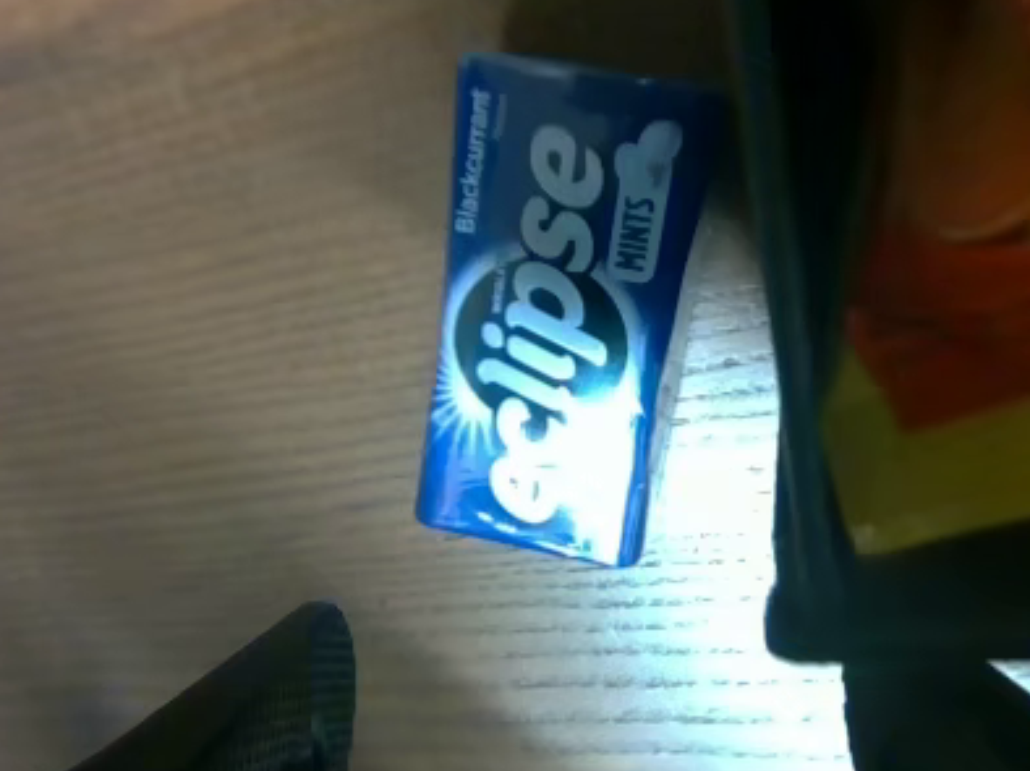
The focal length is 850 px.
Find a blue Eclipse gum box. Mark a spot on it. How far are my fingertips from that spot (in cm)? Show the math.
Where the fingertips would meet: at (594, 662), depth ≈ 9.5 cm
Blue Eclipse gum box: at (589, 145), depth ≈ 11.8 cm
Ahead = object depth - fingertip depth = 11.8 - 9.5 = 2.3 cm
Right of the fingertips ≈ -0.1 cm
Down from the fingertips ≈ -6.4 cm
Total distance = sqrt(ahead^2 + right^2 + down^2) = sqrt(2.3^2 + (-0.1)^2 + (-6.4)^2) = 6.8 cm
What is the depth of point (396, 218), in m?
0.154
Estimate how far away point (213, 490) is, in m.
0.179
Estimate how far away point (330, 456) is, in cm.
17.0
